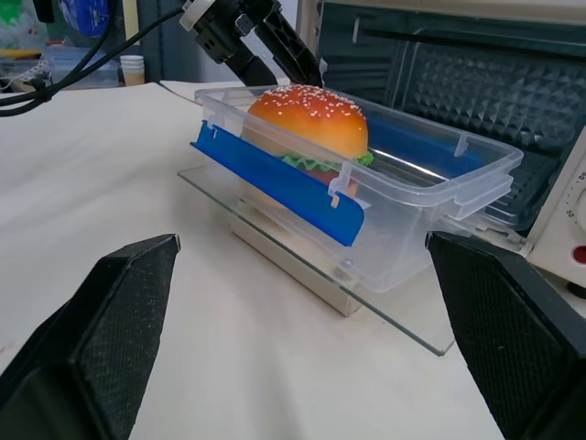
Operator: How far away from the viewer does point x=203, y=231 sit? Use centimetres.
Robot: 30.1 cm.
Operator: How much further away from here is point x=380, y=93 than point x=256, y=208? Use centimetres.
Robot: 12.3 cm.
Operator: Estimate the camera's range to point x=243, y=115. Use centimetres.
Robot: 23.6 cm.
